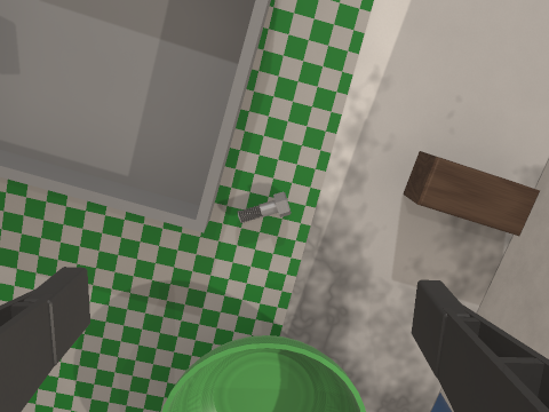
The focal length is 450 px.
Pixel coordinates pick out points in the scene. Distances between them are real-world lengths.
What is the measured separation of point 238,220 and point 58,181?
99mm

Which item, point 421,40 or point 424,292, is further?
point 421,40

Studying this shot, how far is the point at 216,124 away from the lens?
25.7 cm

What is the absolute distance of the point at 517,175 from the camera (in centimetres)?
27.4

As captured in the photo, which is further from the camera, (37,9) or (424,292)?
(37,9)

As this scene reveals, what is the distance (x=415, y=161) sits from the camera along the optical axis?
268 millimetres

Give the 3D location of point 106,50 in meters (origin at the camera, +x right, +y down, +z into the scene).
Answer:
(-0.090, -0.083, 0.246)

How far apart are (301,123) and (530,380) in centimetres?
18.7

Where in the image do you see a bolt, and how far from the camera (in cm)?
(267, 208), 26.2 cm

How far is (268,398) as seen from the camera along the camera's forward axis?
0.980 feet

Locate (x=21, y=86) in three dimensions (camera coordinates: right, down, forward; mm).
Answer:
(-137, -65, 250)

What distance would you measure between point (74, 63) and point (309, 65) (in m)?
0.13

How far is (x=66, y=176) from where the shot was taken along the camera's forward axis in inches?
9.67

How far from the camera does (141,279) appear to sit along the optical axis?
0.28 m

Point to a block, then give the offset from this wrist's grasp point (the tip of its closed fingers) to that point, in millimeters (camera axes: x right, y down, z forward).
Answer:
(470,193), offset (114, -39, 94)

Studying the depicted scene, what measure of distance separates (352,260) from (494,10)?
16.4cm

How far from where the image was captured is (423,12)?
25.0 centimetres

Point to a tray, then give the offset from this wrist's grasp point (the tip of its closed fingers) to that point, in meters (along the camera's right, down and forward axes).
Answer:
(90, 95), offset (-0.094, -0.093, 0.100)

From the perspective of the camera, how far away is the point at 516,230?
251 millimetres
